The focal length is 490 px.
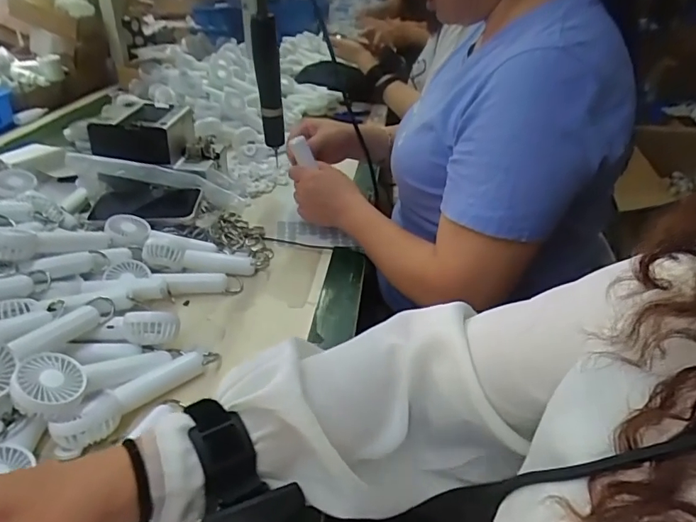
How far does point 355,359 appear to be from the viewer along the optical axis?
0.373 m

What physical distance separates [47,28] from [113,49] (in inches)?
7.27

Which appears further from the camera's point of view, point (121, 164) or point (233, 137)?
point (233, 137)

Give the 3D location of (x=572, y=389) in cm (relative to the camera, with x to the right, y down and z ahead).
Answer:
(11.4, 6.5, 26.2)

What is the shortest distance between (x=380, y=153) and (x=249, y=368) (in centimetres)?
59.2

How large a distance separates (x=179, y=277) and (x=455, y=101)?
0.381 m

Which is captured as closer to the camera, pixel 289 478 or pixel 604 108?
pixel 289 478

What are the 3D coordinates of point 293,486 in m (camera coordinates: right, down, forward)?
(-0.036, 0.148, 0.319)

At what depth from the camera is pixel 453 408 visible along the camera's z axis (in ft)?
1.101

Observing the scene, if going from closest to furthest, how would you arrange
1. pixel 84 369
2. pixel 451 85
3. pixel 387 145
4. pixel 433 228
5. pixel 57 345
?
1. pixel 84 369
2. pixel 57 345
3. pixel 451 85
4. pixel 433 228
5. pixel 387 145

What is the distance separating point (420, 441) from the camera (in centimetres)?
37.1

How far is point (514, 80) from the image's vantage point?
47.7cm

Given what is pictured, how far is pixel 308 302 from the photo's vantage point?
2.002 ft

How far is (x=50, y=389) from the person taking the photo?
1.280 ft

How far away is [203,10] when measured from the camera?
7.161ft

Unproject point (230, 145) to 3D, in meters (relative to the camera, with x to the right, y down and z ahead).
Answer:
(-0.251, -0.248, 1.030)

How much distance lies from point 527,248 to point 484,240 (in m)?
0.042

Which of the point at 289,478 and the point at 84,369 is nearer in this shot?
the point at 289,478

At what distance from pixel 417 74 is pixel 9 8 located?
1.200 m

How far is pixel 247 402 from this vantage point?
0.310m

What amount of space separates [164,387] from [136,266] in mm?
190

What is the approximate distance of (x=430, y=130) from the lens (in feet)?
1.889

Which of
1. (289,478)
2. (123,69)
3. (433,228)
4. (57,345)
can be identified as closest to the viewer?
(289,478)
